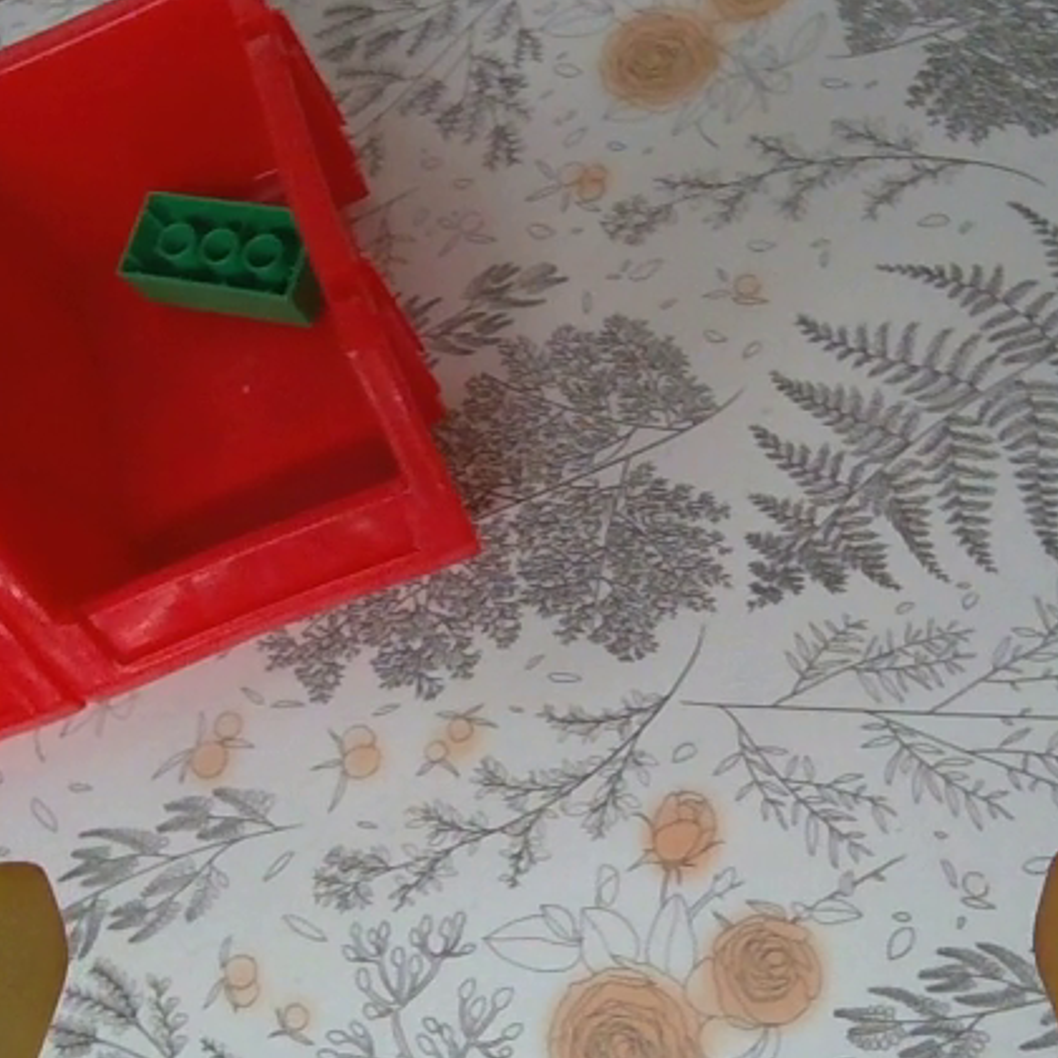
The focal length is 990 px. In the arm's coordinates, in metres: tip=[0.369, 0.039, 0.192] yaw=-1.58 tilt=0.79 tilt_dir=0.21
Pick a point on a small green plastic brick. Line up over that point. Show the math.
Small green plastic brick: pixel (210, 255)
Where the gripper would land: (688, 882)
Offset right in the picture ≈ -0.138 m
Offset up in the picture ≈ 0.192 m
Picture right, in the arm's axes = (cos(yaw), sin(yaw)) = (cos(-1.58), sin(-1.58)) = (-0.009, -1.000)
Picture up, in the arm's axes = (-sin(yaw), cos(yaw)) = (1.000, -0.009)
Move = offset right × picture right + offset up × picture up = -0.138 × (-0.009, -1.000) + 0.192 × (1.000, -0.009) = (0.193, 0.136) m
New position = tip + move = (0.369, 0.039) + (0.193, 0.136) = (0.562, 0.175) m
Length of the move = √(0.193² + 0.136²) = 0.236 m
Lined up before the move (within 0.02 m)? 0.236 ≥ 0.02, so no
